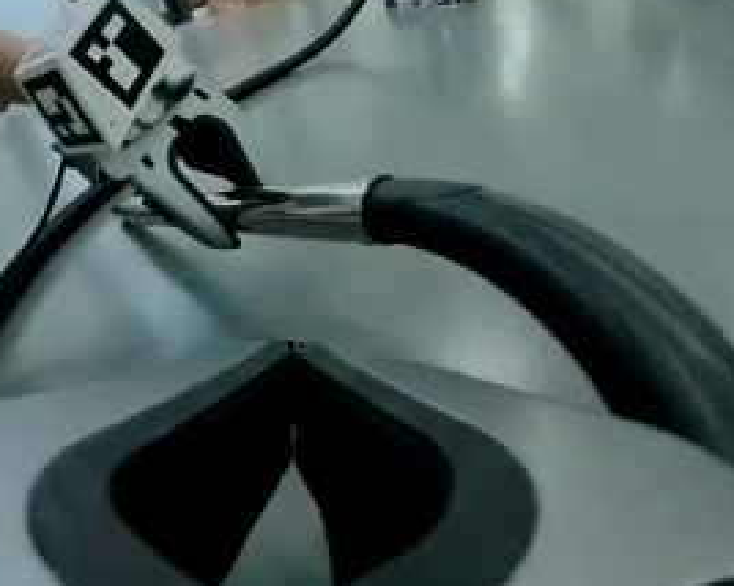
pixel column 653, row 173 camera depth - 42.3cm
farther from viewpoint pixel column 201, row 23 vs pixel column 291, row 165 - pixel column 201, row 23
distance from camera to pixel column 535, row 86 - 63.3cm
nearest pick (pixel column 280, row 176, pixel column 173, row 23) - pixel column 280, row 176
measured distance pixel column 173, row 23 to pixel column 280, row 176 - 308.3cm
est. distance pixel column 535, row 86 to pixel column 291, row 165 - 43.8cm
viewer distance to pixel column 214, row 110 - 27.9cm
